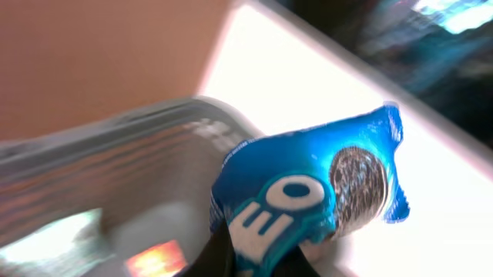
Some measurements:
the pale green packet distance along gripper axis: 13.9 centimeters
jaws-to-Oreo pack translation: right: 1.9 centimeters, up: 2.4 centimeters and back: 0.5 centimeters
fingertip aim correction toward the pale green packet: left: 22.1 centimeters and down: 18.0 centimeters
